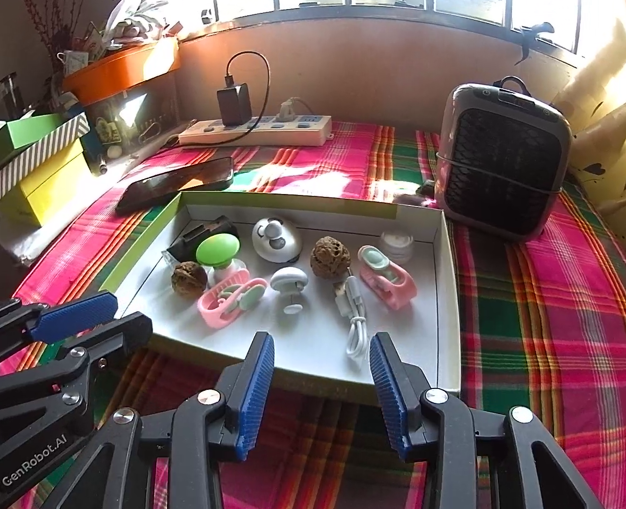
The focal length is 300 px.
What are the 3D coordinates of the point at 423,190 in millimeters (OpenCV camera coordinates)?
(120, -71, 301)

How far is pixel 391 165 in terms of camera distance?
35.4cm

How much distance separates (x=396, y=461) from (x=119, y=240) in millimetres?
329

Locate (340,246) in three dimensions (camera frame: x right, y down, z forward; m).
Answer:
(0.019, -0.006, 0.207)

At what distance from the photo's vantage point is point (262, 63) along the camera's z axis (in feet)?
1.60

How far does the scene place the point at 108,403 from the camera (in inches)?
5.88

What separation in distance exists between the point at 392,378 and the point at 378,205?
0.16 m

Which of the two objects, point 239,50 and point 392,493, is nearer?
point 392,493

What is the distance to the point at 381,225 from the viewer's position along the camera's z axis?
23.9 cm

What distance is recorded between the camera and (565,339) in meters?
0.16

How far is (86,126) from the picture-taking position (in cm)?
34.9

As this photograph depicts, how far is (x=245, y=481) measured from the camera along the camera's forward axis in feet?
0.39

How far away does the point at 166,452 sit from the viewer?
0.199ft

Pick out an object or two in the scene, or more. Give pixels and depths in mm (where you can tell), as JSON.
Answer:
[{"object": "small round clear lid", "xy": [397, 243]}, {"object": "heater", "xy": [501, 163], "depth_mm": 197}, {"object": "white cable", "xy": [353, 322]}]

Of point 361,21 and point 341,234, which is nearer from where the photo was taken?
point 341,234

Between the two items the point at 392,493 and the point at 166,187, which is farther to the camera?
the point at 166,187

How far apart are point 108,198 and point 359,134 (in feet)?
1.30

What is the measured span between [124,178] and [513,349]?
54.1cm
